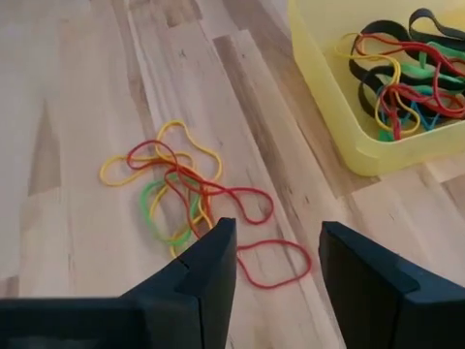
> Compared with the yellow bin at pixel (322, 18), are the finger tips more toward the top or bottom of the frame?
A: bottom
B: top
A
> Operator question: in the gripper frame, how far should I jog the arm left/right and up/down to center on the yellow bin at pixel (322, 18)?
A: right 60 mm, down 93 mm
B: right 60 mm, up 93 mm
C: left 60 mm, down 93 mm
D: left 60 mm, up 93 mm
B
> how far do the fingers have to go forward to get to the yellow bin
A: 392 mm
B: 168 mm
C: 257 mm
C
